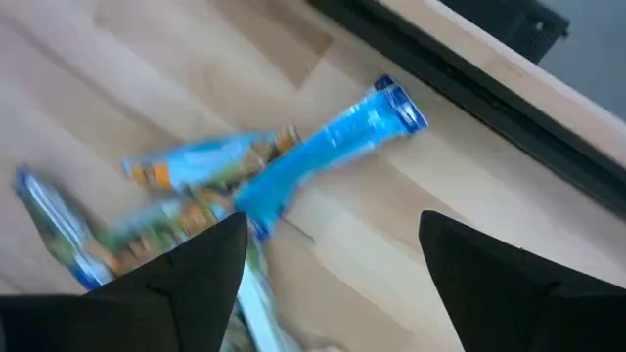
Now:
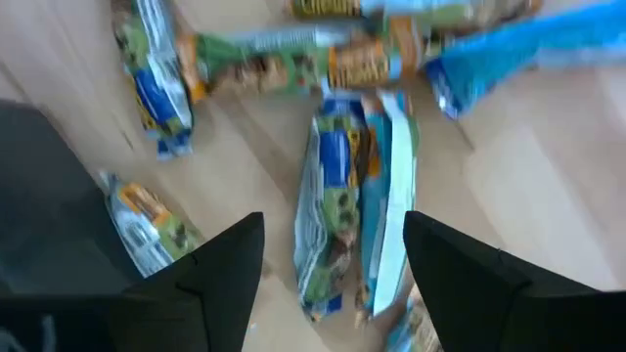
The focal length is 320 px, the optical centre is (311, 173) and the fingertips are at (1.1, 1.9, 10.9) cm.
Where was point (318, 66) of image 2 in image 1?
[175, 227]
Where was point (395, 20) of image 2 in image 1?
[199, 190]
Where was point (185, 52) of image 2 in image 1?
[95, 244]
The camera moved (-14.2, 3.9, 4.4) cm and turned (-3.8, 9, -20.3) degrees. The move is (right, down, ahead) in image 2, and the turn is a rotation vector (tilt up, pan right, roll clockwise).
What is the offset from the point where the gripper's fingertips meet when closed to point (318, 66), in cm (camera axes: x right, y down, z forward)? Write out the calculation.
Match in image 1: (175, 227)
Lens distortion: small
Corrected for the turn = (175, 227) rotated by (3.8, -9, 20.3) degrees = (105, 146)
Parallax in x = 105 - 318 = -213 px
Pixels from centre = 105 - 311 = -206 px
Depth = (focal length × move right - pixels from centre × move ahead) / parallax = (320 × (-14.2) - (-206) × 4.4) / (-213) = (-4544 - (-906.4)) / (-213) = -3637.6 / (-213) = 17.1 cm
Right of the camera = (x - centre x) × depth / focal length = (318 - 311) × 17.1 / 320 = 0.4 cm
Down from the camera = (y - centre y) × depth / focal length = (66 - 173) × 17.1 / 320 = -5.7 cm
From the fingertips = (right, down, depth) - fingertips = (0.4, -5.7, 17.1) - (1.1, 1.9, 10.9) = (-0.7, -7.6, 6.2) cm
If I closed now, would that point be between the fingertips? no
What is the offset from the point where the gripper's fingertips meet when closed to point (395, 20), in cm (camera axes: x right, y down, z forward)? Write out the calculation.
Match in image 1: (199, 190)
Lens distortion: small
Corrected for the turn = (199, 190) rotated by (3.8, -9, 20.3) degrees = (144, 117)
Parallax in x = 144 - 395 = -251 px
Pixels from centre = 144 - 311 = -167 px
Depth = (focal length × move right - pixels from centre × move ahead) / parallax = (320 × (-14.2) - (-167) × 4.4) / (-251) = (-4544 - (-734.8)) / (-251) = -3809.2 / (-251) = 15.2 cm
Right of the camera = (x - centre x) × depth / focal length = (395 - 311) × 15.2 / 320 = 4.0 cm
Down from the camera = (y - centre y) × depth / focal length = (20 - 173) × 15.2 / 320 = -7.3 cm
From the fingertips = (right, down, depth) - fingertips = (4.0, -7.3, 15.2) - (1.1, 1.9, 10.9) = (2.9, -9.2, 4.3) cm
If I closed now, would that point be between the fingertips? no
